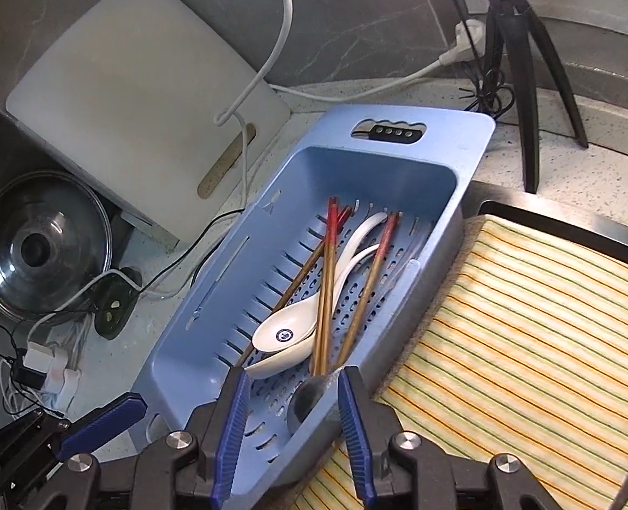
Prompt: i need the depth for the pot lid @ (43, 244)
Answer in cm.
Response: 46.3 cm

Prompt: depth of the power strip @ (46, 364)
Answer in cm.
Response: 44.2 cm

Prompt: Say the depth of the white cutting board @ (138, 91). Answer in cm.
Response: 36.7 cm

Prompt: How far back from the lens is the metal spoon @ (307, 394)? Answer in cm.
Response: 23.3 cm

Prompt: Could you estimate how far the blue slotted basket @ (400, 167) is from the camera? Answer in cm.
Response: 25.2 cm

